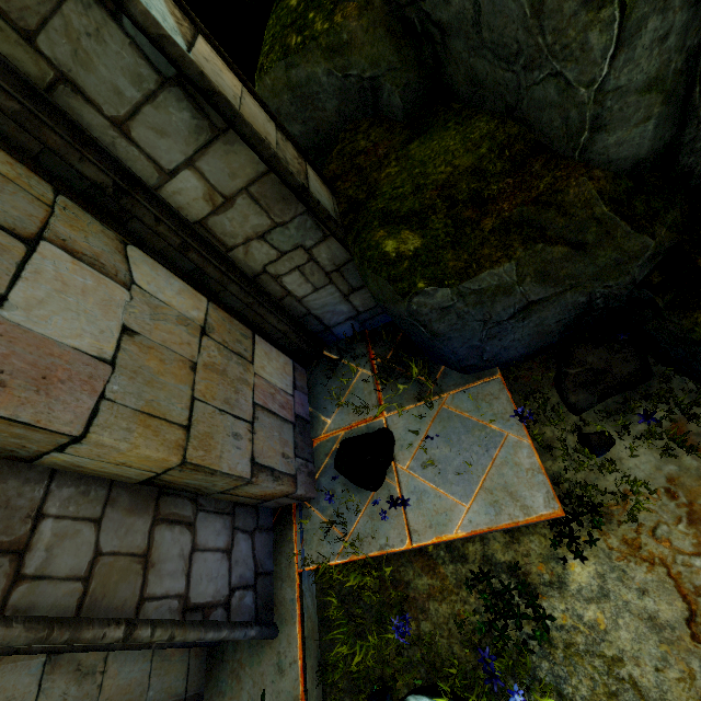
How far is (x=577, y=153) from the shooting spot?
222 cm

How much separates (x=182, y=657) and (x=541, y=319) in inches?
163

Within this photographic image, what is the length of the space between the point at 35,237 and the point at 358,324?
2810mm

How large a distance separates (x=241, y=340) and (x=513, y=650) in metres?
3.13

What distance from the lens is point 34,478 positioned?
6.45 feet

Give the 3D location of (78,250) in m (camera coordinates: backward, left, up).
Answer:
(-2.19, 1.70, 0.63)

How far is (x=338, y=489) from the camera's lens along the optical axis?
11.1 feet

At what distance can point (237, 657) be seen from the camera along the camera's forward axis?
303cm

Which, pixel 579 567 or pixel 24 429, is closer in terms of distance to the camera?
pixel 24 429

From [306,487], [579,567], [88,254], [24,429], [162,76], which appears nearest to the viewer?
[24,429]

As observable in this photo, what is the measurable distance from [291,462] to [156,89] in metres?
2.93

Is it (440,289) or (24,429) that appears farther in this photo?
(440,289)

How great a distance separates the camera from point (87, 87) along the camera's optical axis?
2.00 metres

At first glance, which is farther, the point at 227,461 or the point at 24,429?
the point at 227,461

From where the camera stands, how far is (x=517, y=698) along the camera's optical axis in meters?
2.15

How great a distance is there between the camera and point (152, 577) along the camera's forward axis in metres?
2.31

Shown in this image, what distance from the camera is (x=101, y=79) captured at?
78.0 inches

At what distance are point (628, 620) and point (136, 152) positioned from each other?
171 inches

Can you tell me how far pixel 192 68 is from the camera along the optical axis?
1.98 m

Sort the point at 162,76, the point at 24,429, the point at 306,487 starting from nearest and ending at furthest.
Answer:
the point at 24,429 < the point at 162,76 < the point at 306,487

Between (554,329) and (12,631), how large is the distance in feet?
12.4

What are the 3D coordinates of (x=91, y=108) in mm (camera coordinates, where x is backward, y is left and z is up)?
(-2086, 1542, 1437)

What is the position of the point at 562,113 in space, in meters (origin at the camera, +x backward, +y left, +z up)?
(-2.15, -1.30, 1.46)
